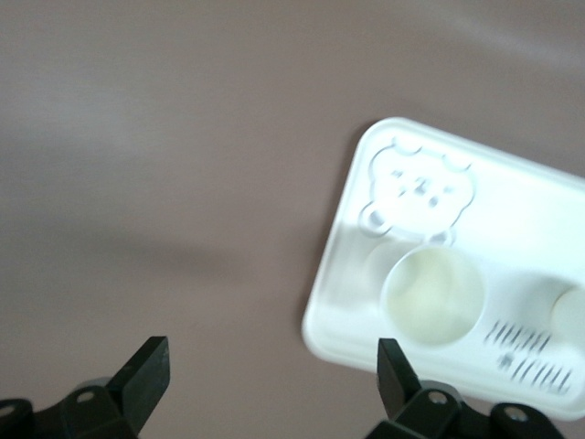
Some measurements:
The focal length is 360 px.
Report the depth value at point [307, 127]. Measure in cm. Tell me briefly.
The z-distance from the camera to point [307, 127] is 30.9 cm.
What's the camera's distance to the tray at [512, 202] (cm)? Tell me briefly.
The z-distance from the camera to the tray at [512, 202] is 32.8 cm.
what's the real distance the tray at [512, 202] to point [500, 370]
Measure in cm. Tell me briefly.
As the crow flies, the tray at [512, 202] to point [500, 370] is 16.5 cm.
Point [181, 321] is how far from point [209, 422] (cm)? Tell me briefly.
The vector from point [209, 422] to point [181, 321] has a length of 10.1 cm.
